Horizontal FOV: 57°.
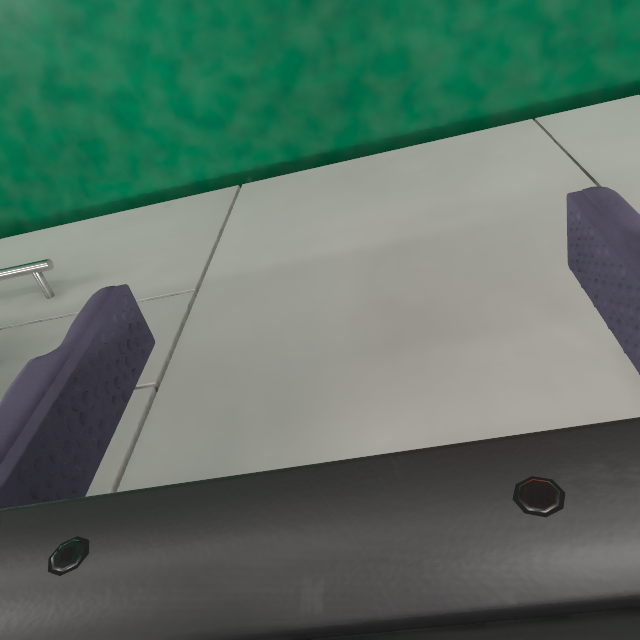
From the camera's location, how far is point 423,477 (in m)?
0.06

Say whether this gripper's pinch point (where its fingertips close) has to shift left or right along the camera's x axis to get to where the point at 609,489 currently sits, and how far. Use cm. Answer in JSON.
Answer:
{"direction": "right", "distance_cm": 2.2}

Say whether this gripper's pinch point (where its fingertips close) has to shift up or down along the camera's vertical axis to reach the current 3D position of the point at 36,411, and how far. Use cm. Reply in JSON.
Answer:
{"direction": "down", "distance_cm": 3.0}

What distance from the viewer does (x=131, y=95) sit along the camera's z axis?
91.4cm

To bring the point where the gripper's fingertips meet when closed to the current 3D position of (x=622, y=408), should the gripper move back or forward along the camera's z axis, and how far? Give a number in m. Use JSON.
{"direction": "forward", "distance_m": 0.181}

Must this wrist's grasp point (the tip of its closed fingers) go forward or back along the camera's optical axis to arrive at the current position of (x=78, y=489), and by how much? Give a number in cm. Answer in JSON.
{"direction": "back", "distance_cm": 3.4}

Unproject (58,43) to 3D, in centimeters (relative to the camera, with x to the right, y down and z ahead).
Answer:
(-38.8, -41.1, 87.7)

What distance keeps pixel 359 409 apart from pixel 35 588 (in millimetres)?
328

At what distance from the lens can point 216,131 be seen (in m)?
0.94

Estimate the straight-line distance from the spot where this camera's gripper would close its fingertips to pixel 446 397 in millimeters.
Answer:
242

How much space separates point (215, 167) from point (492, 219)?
555mm

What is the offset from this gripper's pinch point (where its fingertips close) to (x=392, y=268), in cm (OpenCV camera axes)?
(5.9, -3.4, 37.5)

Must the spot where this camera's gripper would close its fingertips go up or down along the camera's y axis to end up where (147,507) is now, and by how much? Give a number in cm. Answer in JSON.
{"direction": "down", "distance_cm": 3.4}

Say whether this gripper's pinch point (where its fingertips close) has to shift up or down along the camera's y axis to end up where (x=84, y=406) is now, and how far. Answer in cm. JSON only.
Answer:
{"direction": "down", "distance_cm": 3.0}

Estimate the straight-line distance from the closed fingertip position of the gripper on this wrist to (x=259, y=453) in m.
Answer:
0.24

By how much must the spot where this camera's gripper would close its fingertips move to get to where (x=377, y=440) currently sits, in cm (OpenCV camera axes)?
(2.9, 8.5, 20.6)

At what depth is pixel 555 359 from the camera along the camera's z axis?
0.38 m

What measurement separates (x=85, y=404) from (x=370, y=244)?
1.543 ft

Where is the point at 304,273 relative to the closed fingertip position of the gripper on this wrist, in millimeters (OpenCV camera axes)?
(-20, -32, 408)

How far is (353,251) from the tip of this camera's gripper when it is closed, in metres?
0.43
